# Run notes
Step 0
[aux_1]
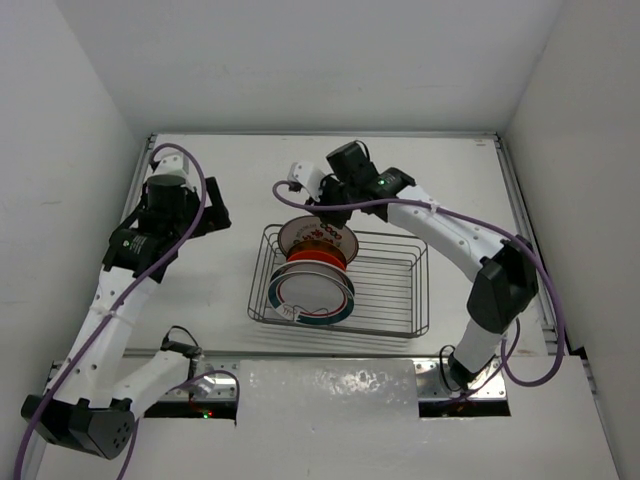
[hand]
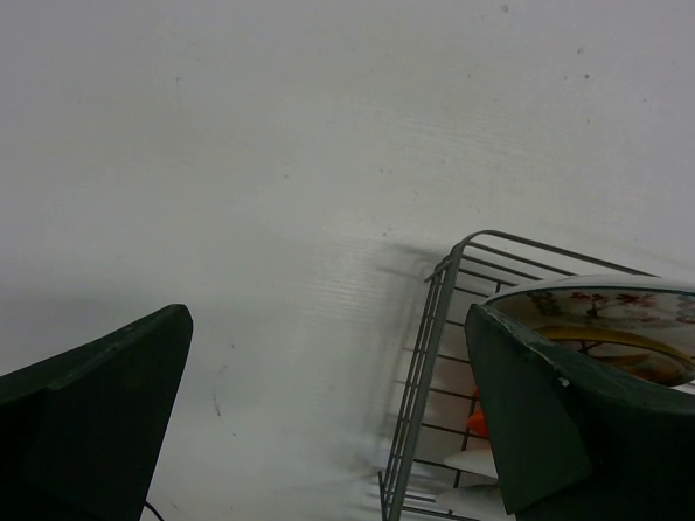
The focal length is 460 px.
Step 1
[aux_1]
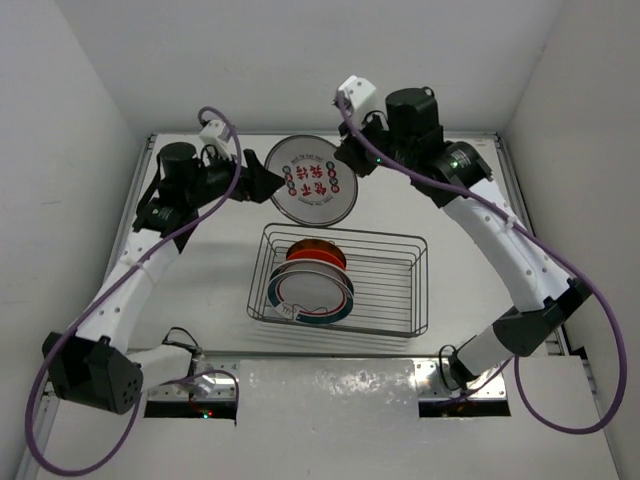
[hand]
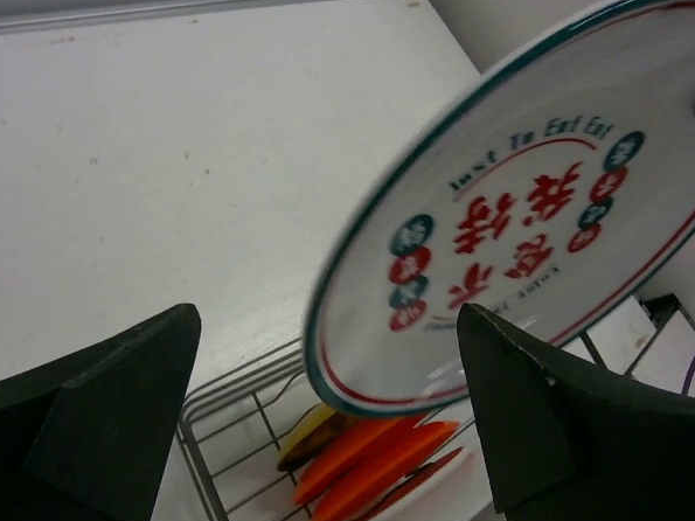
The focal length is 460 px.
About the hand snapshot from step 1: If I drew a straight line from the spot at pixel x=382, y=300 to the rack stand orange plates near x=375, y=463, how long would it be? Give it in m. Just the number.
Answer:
0.190
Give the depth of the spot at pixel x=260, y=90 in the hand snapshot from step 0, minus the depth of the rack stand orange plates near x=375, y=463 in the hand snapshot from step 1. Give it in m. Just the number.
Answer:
0.087
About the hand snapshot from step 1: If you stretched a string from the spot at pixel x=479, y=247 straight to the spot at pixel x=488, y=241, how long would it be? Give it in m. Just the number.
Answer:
0.004
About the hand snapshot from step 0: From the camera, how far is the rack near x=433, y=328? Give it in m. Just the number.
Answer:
0.300
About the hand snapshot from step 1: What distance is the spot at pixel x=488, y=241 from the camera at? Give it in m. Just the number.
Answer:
0.178
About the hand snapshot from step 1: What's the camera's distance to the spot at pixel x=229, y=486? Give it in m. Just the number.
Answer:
0.378
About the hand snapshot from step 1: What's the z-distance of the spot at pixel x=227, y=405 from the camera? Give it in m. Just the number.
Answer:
0.402
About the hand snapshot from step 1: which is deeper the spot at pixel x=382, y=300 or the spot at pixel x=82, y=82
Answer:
spot at pixel x=82, y=82
